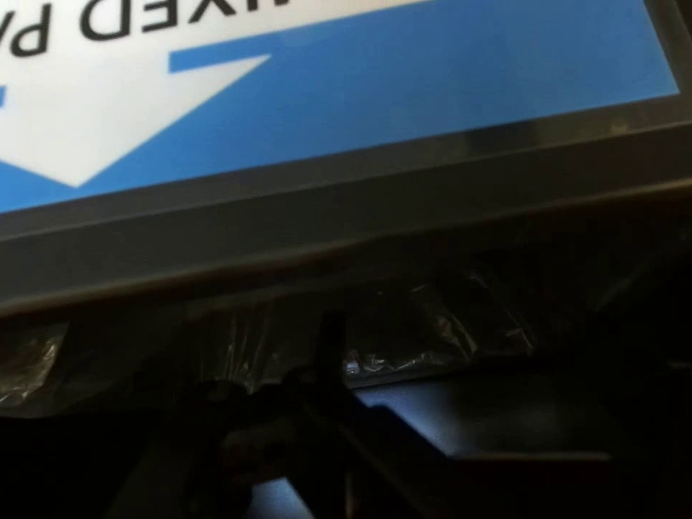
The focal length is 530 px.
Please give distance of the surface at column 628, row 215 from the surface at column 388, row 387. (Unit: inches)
16.1 in
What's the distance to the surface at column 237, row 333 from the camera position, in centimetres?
51.3 cm
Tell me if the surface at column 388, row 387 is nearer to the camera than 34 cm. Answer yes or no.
No
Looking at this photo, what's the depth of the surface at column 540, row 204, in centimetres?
11.1 cm
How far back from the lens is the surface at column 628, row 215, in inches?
4.5 in
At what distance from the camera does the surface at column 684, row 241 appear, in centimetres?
22.2 cm
